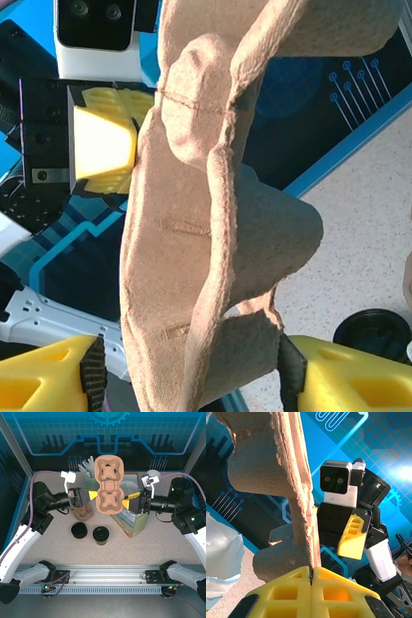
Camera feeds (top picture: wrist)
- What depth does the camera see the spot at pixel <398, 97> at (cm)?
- About 89 centimeters.
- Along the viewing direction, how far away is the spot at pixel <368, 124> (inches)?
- 35 inches or so.
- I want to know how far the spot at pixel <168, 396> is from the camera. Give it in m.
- I'd estimate 0.12 meters.
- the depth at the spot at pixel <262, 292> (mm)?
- I'd say 109 millimeters.
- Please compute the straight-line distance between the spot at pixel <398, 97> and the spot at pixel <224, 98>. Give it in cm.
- Approximately 92 centimeters.
